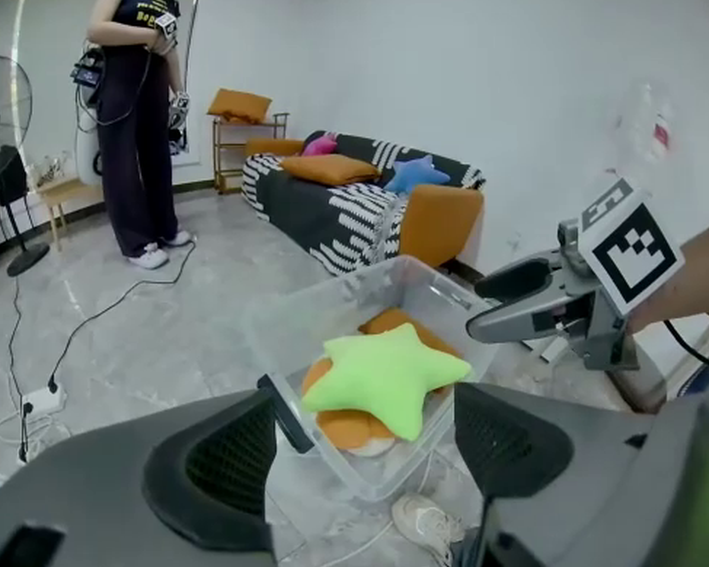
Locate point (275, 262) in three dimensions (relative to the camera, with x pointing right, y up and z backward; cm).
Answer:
(-41.1, 11.0, -111.3)

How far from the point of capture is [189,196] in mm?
1696

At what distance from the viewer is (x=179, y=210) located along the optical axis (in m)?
1.456

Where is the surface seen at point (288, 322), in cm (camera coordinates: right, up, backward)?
(-16.6, -9.8, -54.2)

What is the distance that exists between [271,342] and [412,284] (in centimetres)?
53.5

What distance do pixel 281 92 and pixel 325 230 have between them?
1962mm

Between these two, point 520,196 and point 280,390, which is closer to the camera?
point 280,390

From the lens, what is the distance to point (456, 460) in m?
0.508

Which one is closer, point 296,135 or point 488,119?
point 488,119

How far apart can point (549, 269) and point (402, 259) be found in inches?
23.64

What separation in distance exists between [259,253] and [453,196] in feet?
3.268

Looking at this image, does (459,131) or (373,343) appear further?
(459,131)

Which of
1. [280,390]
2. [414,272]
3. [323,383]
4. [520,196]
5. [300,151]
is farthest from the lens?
[300,151]

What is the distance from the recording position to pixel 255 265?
106.2 centimetres

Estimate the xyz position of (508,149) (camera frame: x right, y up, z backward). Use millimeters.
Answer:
(794, 703, -882)

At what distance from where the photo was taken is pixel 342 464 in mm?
268

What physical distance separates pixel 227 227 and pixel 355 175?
90.3 cm

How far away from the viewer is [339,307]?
25.77 inches

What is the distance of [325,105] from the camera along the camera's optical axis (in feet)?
5.243

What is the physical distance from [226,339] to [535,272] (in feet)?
2.774

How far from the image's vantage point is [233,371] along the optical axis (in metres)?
0.615

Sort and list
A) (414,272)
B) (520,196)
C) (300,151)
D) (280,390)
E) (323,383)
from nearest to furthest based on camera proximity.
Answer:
(280,390)
(323,383)
(414,272)
(520,196)
(300,151)

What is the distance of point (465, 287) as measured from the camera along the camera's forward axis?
1.303 metres
